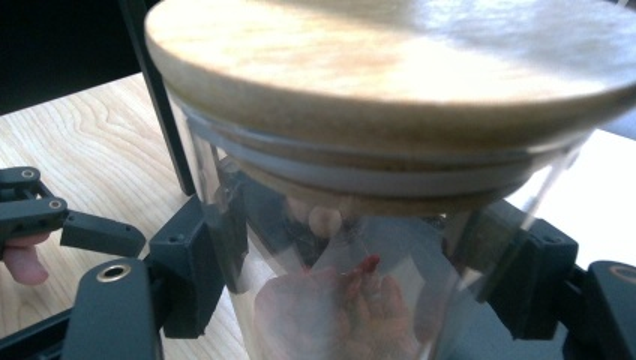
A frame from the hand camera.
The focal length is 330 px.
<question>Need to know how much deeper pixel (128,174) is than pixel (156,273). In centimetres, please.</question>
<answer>21.2</answer>
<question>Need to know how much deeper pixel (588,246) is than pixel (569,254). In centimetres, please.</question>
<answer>16.4</answer>
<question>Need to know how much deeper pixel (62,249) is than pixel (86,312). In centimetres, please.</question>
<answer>17.1</answer>
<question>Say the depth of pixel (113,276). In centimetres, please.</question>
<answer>6.2</answer>
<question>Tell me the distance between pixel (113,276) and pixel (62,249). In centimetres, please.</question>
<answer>21.4</answer>
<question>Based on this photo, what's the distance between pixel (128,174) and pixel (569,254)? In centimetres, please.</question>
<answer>30.4</answer>
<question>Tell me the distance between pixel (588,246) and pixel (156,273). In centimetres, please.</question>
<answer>28.2</answer>
